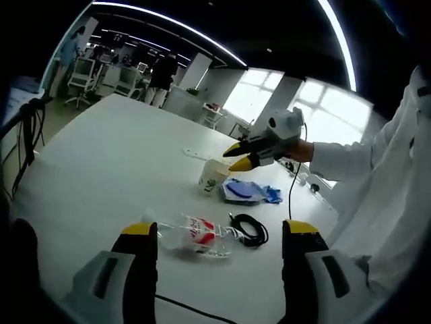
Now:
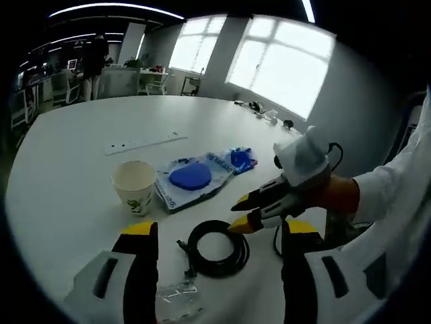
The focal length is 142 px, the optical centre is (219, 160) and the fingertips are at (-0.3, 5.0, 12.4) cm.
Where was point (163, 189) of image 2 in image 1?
[223, 188]
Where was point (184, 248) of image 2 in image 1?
[233, 218]
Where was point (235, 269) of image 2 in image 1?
[258, 243]
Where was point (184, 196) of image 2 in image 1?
[234, 197]
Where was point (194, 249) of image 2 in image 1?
[238, 223]
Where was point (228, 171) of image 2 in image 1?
[263, 196]
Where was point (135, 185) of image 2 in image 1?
[220, 170]
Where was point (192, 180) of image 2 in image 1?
[240, 191]
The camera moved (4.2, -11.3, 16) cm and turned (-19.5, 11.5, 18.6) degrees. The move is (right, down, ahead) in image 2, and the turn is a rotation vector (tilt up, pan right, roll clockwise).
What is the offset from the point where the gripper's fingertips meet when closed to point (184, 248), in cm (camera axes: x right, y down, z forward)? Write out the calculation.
In image 1: (233, 218)
Lens distortion: too large to triangulate
Estimated depth ≈ 18.0 cm
Right of the camera ≈ -5.4 cm
Down from the camera ≈ 13.3 cm
Offset = (right, down, depth) − fingertips = (-5.4, 13.3, 18.0) − (-0.3, 5.0, 12.4) = (-5.1, 8.3, 5.6) cm
Between the fingers? no
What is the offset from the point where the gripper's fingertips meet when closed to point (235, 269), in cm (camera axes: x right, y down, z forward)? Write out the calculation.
In image 1: (258, 243)
Lens distortion: too large to triangulate
Estimated depth ≈ 17.7 cm
Right of the camera ≈ 2.5 cm
Down from the camera ≈ 17.4 cm
Offset = (right, down, depth) − fingertips = (2.5, 17.4, 17.7) − (-0.3, 5.0, 12.4) = (2.8, 12.4, 5.3) cm
Between the fingers? no
